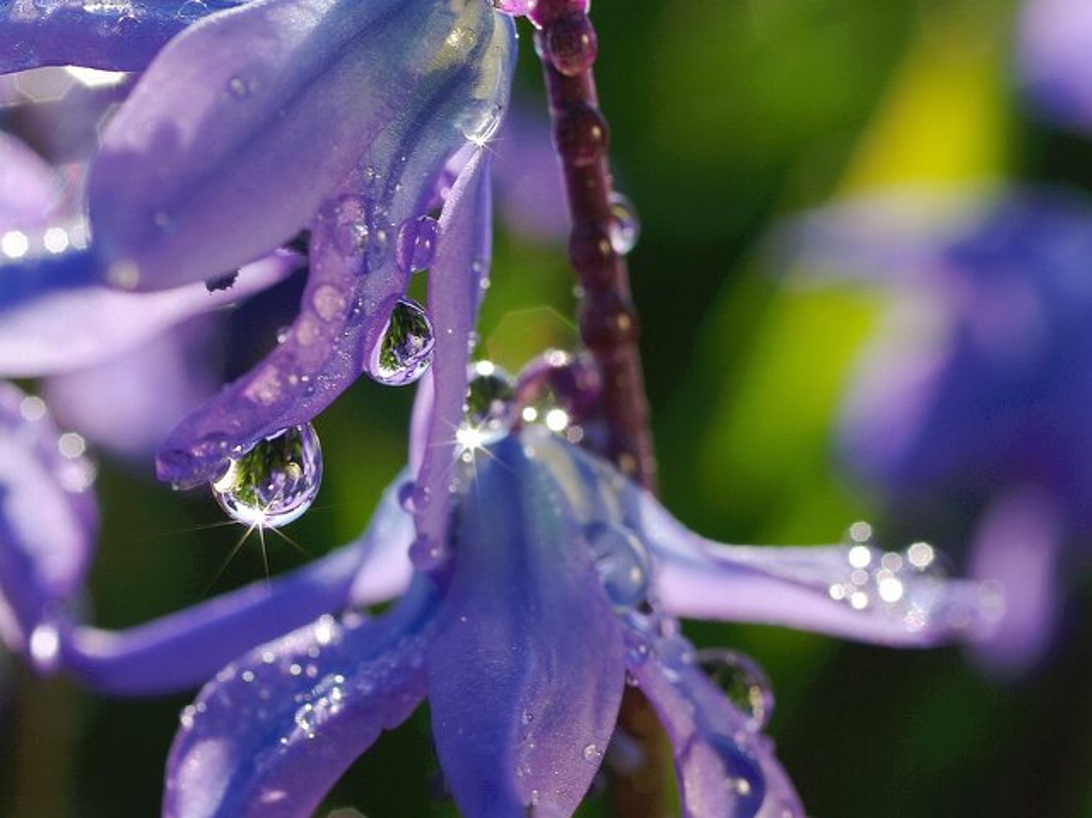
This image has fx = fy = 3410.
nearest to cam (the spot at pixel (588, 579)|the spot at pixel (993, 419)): The spot at pixel (588, 579)
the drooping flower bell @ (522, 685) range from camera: 0.093 meters
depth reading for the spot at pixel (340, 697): 0.096 meters
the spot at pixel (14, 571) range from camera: 0.110 meters
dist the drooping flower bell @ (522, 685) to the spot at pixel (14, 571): 0.022 meters
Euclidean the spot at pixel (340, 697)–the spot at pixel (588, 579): 0.008 meters
